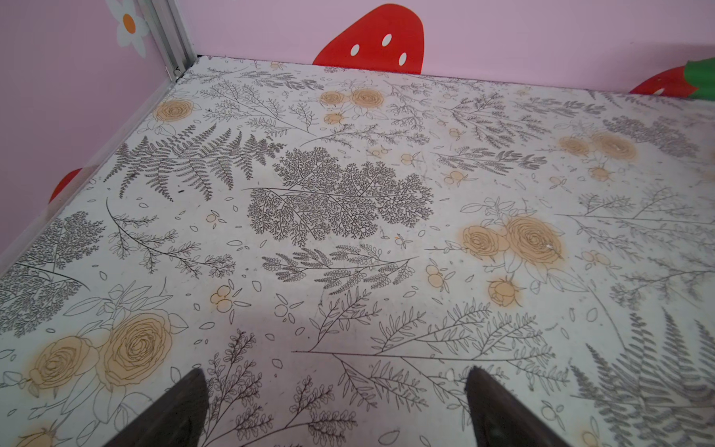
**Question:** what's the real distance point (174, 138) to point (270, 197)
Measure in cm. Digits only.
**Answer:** 13.0

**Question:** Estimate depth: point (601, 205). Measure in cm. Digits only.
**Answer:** 24.5

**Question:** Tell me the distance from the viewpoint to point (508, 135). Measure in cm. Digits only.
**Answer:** 29.6

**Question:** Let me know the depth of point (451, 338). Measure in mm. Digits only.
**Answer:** 167

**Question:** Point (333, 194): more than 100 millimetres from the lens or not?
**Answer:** yes

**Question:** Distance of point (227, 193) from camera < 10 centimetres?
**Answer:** no

